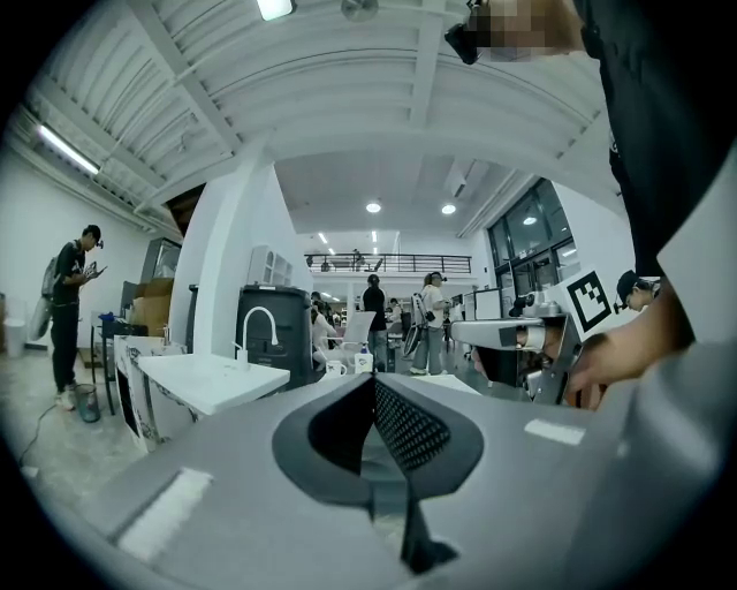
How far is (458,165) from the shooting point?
407.0 cm

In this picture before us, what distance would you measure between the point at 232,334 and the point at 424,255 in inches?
266.63

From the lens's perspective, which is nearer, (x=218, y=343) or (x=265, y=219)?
(x=218, y=343)

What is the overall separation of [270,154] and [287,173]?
4.532 metres

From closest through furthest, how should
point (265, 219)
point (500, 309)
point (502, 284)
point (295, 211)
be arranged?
point (500, 309) < point (265, 219) < point (502, 284) < point (295, 211)

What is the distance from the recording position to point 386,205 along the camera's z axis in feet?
21.475

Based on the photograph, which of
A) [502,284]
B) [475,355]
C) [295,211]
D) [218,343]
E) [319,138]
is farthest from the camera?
[295,211]

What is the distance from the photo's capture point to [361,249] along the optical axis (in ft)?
23.261

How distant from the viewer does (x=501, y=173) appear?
3813mm

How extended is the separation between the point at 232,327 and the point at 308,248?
6.676 metres

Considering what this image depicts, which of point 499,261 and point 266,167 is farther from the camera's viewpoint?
point 499,261

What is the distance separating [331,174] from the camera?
4.979 m

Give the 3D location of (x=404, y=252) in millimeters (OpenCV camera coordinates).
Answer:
(1389, -1535, 6816)

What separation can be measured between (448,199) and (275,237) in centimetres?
606.2

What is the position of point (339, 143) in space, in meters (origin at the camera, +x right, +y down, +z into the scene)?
(-0.283, -1.342, 1.282)

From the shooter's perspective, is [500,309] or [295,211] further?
[295,211]

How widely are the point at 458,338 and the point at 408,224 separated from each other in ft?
23.695

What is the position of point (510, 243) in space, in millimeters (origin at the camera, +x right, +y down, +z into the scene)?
(4764, -1605, 4835)

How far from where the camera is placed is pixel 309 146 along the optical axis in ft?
4.241

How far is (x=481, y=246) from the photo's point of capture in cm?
598.3

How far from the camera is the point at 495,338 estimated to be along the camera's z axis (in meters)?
0.160

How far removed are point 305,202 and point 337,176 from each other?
182.4 centimetres

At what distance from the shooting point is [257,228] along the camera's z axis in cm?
239.4
